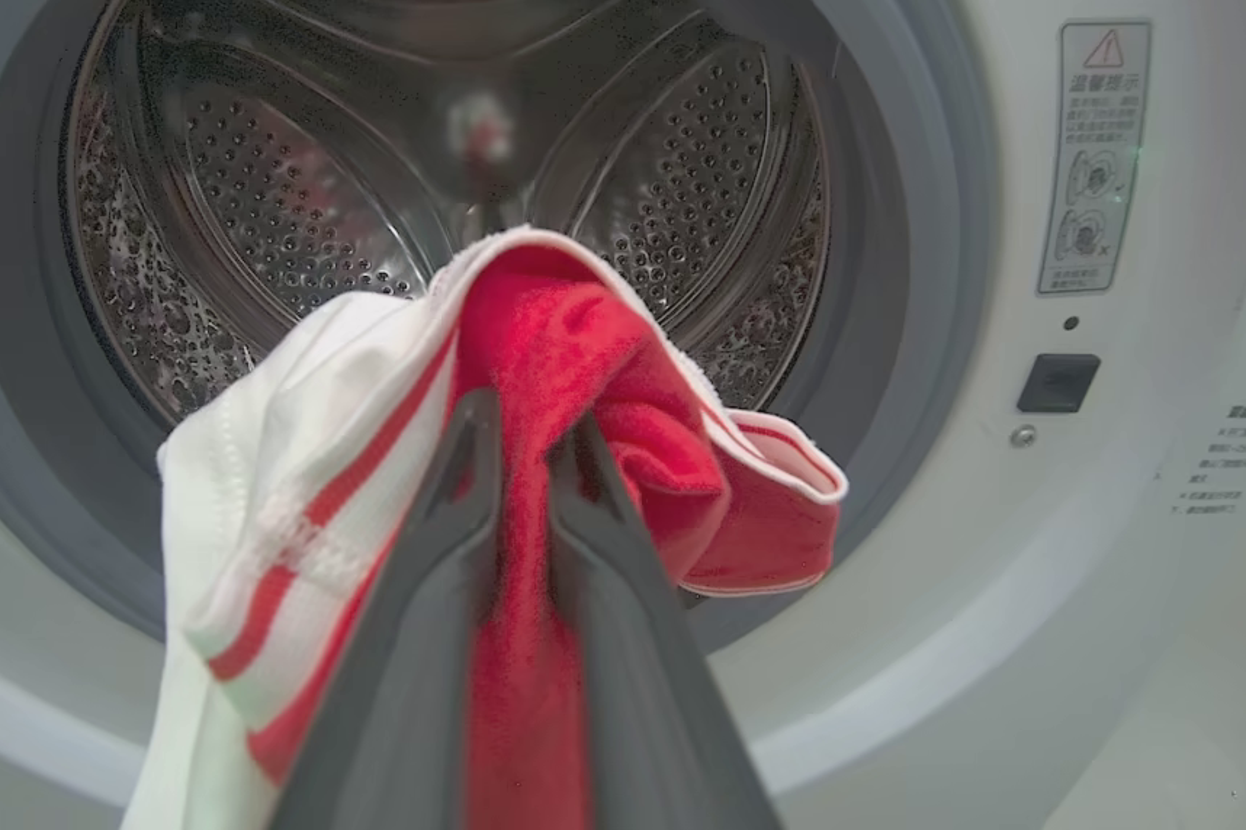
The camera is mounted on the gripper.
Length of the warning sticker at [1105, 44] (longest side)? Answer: roughly 3.0in
